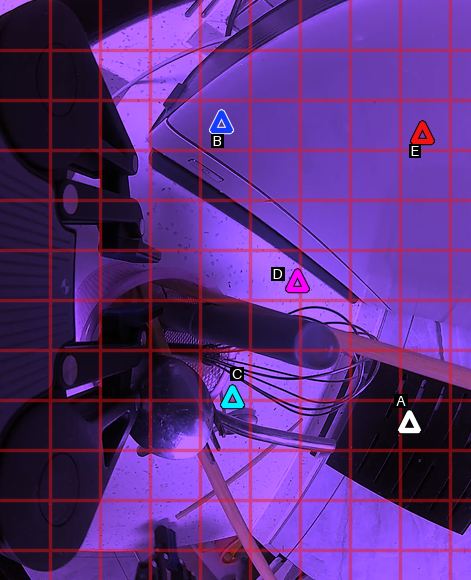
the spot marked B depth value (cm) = 13.2
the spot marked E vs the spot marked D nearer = spot marked E
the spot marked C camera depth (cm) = 30.0
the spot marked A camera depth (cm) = 27.0
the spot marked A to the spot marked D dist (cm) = 21.8
